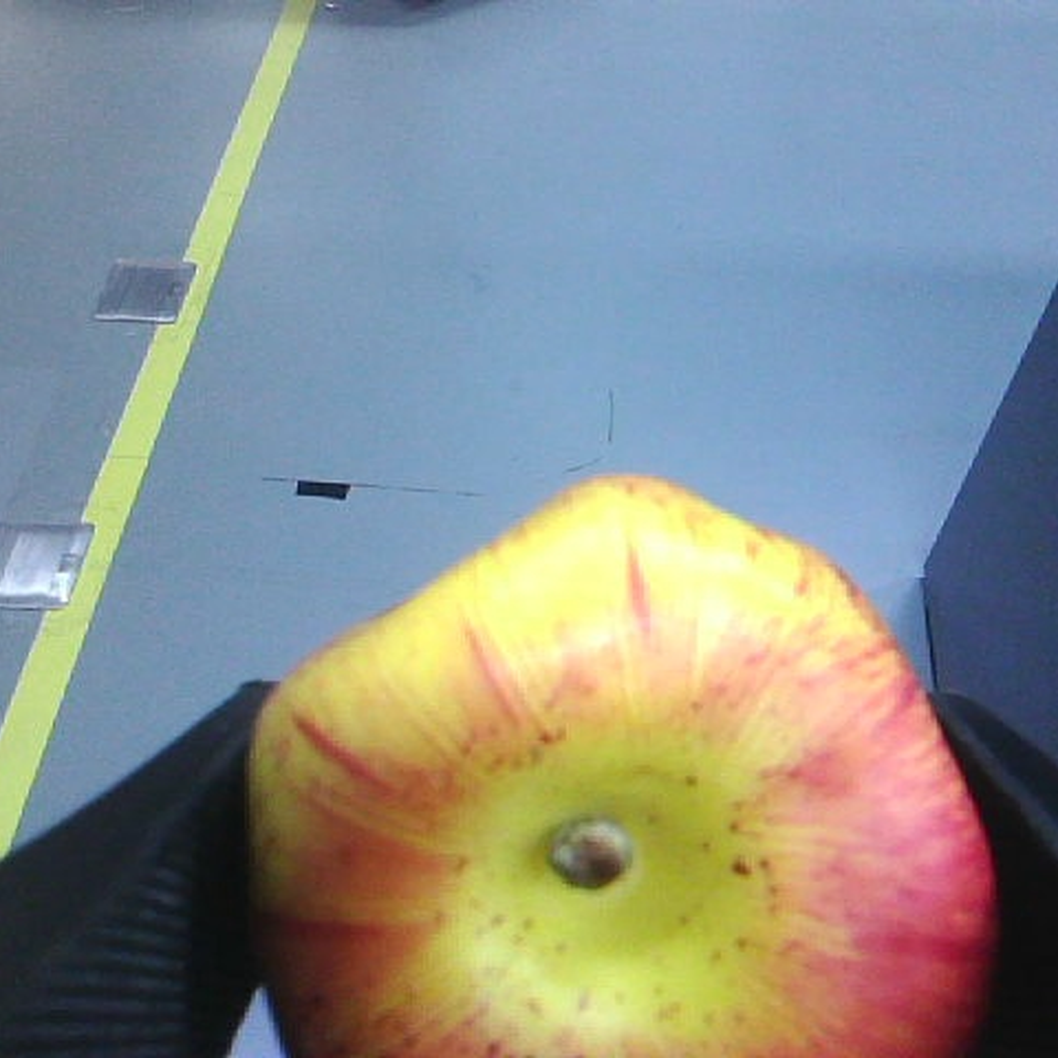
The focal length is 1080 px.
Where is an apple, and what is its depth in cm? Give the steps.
Location: (622, 794)
Opposite edges: (250, 767), (953, 767)
Span in pixels = 953 - 250 = 703 px
Real span ≈ 7.0 cm
Distance = focal length * real span / span in pixels = 1080 * 7.0 / 703 = 10.8 cm
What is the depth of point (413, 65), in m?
1.822
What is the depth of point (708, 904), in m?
0.102
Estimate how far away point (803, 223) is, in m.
1.602
